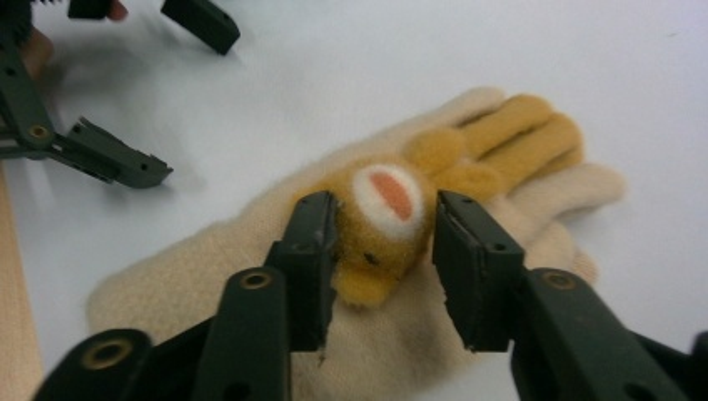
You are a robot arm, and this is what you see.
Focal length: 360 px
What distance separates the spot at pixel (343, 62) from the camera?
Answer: 21.6 centimeters
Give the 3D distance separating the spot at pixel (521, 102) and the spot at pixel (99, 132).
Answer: 18.6 centimeters
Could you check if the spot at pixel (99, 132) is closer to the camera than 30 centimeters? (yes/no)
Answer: Yes
